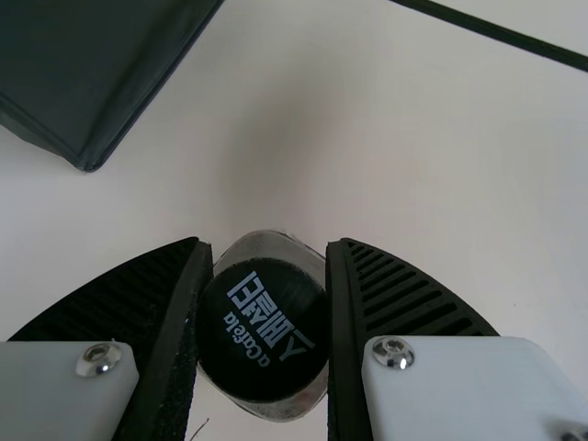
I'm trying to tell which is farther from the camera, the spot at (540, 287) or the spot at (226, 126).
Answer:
The spot at (226, 126)
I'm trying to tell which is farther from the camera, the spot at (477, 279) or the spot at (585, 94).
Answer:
The spot at (585, 94)
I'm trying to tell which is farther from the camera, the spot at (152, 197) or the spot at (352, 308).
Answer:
The spot at (152, 197)
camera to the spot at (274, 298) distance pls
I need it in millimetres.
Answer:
Approximately 99 mm
